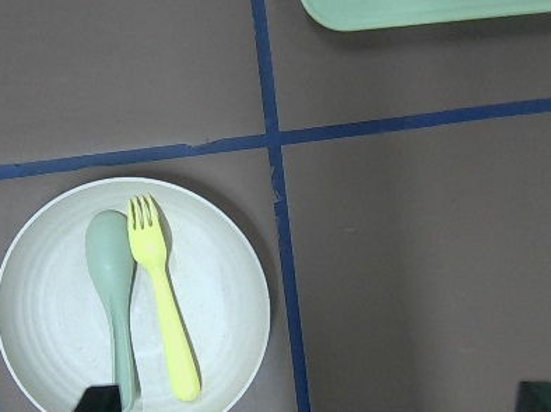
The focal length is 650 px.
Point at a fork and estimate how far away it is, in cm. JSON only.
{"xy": [144, 231], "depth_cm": 46.7}
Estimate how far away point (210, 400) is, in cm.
49.2
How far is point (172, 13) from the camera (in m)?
0.462
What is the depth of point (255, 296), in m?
0.494
